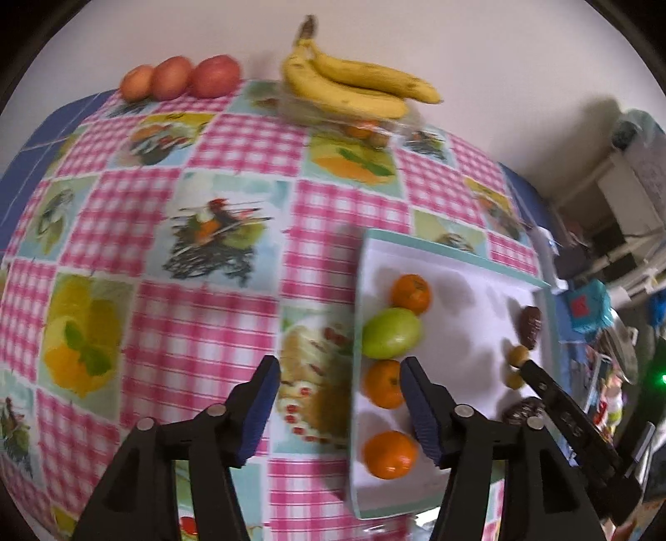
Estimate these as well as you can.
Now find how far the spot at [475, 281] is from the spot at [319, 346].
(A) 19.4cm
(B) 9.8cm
(A) 19.4cm
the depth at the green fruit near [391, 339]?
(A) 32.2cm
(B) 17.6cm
(B) 17.6cm
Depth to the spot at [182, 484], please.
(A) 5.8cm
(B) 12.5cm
(B) 12.5cm
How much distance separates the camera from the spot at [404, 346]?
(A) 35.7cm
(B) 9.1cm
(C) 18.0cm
(C) 18.0cm
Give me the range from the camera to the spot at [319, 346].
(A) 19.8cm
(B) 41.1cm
(A) 19.8cm
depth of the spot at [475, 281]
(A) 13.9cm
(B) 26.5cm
(B) 26.5cm
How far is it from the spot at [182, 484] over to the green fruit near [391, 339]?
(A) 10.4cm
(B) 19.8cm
(B) 19.8cm
